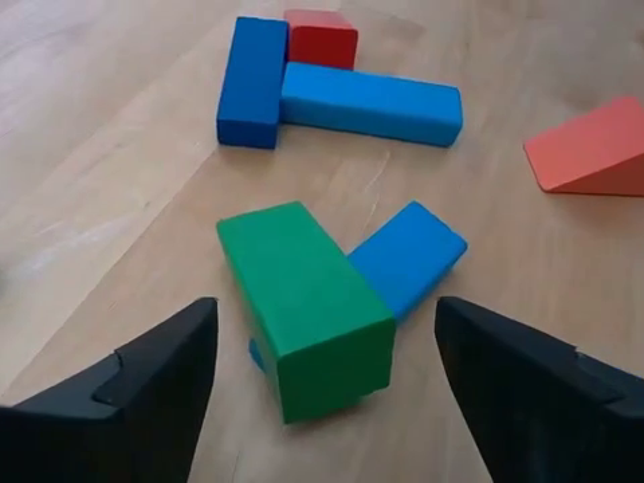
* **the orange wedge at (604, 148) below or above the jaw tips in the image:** above
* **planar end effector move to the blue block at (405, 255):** 2.9 cm to the right and 0.5 cm up
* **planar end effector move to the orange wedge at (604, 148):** 11.7 cm to the right and 3.3 cm up
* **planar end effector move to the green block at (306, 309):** 0.4 cm to the left and 0.4 cm up
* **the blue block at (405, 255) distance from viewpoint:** 13.9 cm
